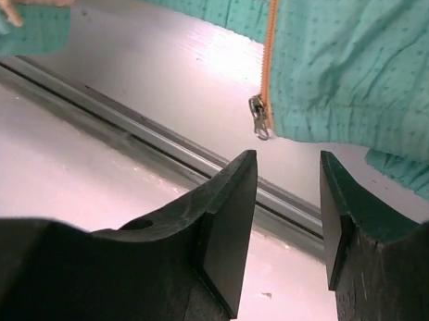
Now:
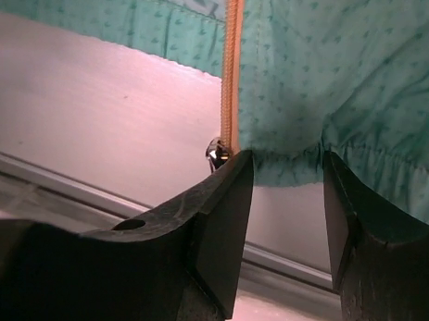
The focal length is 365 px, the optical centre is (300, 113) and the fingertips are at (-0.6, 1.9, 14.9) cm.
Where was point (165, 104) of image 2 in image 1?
[223, 63]
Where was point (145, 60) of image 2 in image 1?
[213, 29]
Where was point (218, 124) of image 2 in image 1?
[259, 80]
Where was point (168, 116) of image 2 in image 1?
[225, 72]
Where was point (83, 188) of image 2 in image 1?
[161, 138]
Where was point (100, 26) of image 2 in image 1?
[185, 4]
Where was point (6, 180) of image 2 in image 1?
[110, 126]
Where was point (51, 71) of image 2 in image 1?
[150, 37]
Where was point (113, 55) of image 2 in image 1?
[192, 25]
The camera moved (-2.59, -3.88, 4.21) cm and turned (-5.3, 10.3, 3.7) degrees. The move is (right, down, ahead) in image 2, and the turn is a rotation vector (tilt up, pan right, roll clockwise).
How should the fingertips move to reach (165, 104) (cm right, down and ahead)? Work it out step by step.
In image 1: (223, 63)
Lens distortion: small
With the camera's turn undone = (223, 63) rotated by (5.3, -10.3, -3.7) degrees = (144, 32)
Disparity in y = 32 − 104 = -72 px
Pixels from centre = 32 − 113 = -81 px
Depth = (focal length × move down − pixels from centre × move ahead) ÷ disparity = (365 × (-3.88) − (-81) × 4.21) ÷ (-72) = (-1416.2 − (-341.01)) ÷ (-72) = -1075.19 ÷ (-72) = 14.9 cm
Right of the camera = (x − centre x) × depth ÷ focal length = (165 − 300) × 14.9 ÷ 365 = -5.5 cm
Down from the camera = (y − centre y) × depth ÷ focal length = (104 − 113) × 14.9 ÷ 365 = -0.4 cm
Offset = (right, down, depth) − fingertips = (-5.5, -0.4, 14.9) − (-0.6, 1.9, 14.9) = (-4.9, -2.3, 0.0) cm
Between the fingers? no
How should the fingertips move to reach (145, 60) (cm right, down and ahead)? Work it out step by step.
In image 1: (213, 29)
Lens distortion: small
With the camera's turn undone = (213, 29) rotated by (5.3, -10.3, -3.7) degrees = (129, -6)
Disparity in y = -6 − 60 = -66 px
Pixels from centre = -6 − 113 = -119 px
Depth = (focal length × move down − pixels from centre × move ahead) ÷ disparity = (365 × (-3.88) − (-119) × 4.21) ÷ (-66) = (-1416.2 − (-500.99)) ÷ (-66) = -915.21 ÷ (-66) = 13.9 cm
Right of the camera = (x − centre x) × depth ÷ focal length = (145 − 300) × 13.9 ÷ 365 = -5.9 cm
Down from the camera = (y − centre y) × depth ÷ focal length = (60 − 113) × 13.9 ÷ 365 = -2.0 cm
Offset = (right, down, depth) − fingertips = (-5.9, -2.0, 13.9) − (-0.6, 1.9, 14.9) = (-5.3, -3.9, -1.0) cm
Between the fingers? no
